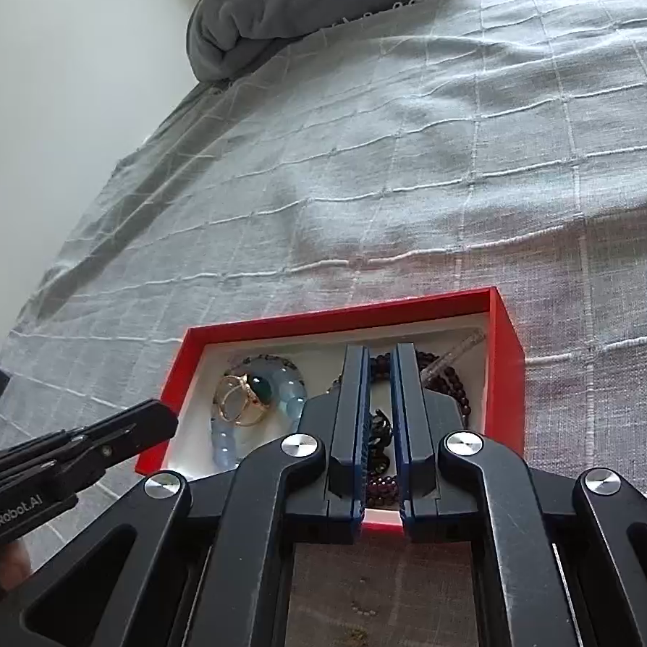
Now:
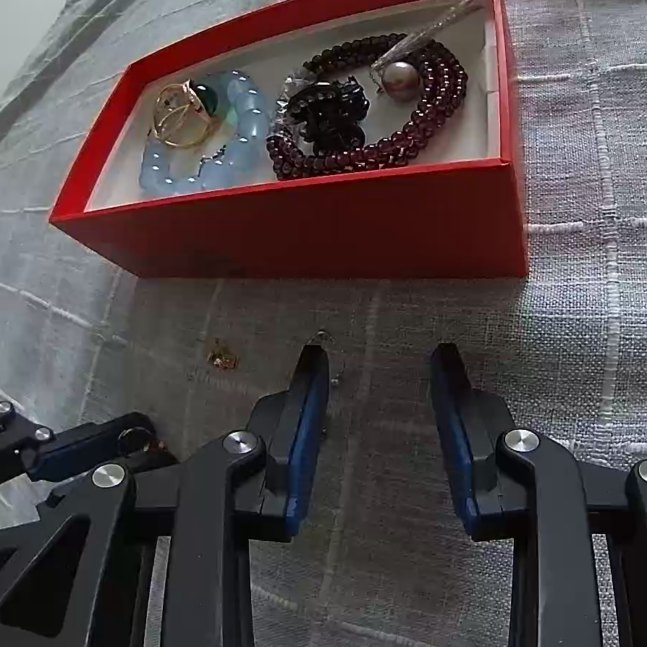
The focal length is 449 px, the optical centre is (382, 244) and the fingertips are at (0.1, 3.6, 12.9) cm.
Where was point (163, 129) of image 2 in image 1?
[226, 409]
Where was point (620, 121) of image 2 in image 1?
[609, 403]
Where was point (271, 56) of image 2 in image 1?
[311, 347]
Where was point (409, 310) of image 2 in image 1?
[427, 571]
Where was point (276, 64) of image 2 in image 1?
[317, 356]
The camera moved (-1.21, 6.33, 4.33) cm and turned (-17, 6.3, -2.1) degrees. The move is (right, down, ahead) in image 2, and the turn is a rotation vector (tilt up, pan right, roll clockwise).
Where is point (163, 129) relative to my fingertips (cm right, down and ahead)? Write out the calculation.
Match in image 1: (226, 409)
Lens distortion: too large to triangulate
Depth ≈ 16.5 cm
Right of the camera ≈ -9.0 cm
Down from the camera ≈ -4.8 cm
Offset = (right, down, depth) − fingertips = (-9.0, -4.8, 16.5) − (0.1, 3.6, 12.9) = (-9.1, -8.4, 3.6) cm
Is that point where the fingertips would close? no
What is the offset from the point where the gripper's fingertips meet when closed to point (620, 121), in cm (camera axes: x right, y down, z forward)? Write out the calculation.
Match in image 1: (609, 403)
Lens distortion: too large to triangulate
Depth ≈ 14.2 cm
Right of the camera ≈ 8.7 cm
Down from the camera ≈ -4.5 cm
Offset = (right, down, depth) − fingertips = (8.7, -4.5, 14.2) − (0.1, 3.6, 12.9) = (8.6, -8.1, 1.3) cm
Is that point where the fingertips would close? no
